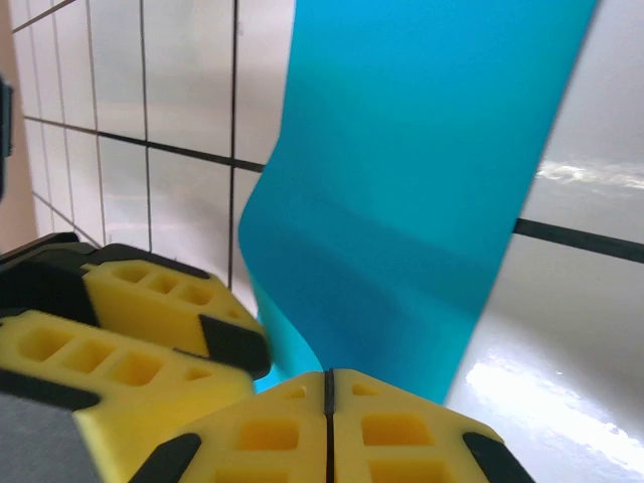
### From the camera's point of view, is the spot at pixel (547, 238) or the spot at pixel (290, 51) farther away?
the spot at pixel (290, 51)

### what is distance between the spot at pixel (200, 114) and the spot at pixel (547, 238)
about 168 millimetres

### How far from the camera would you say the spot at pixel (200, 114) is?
about 198 millimetres

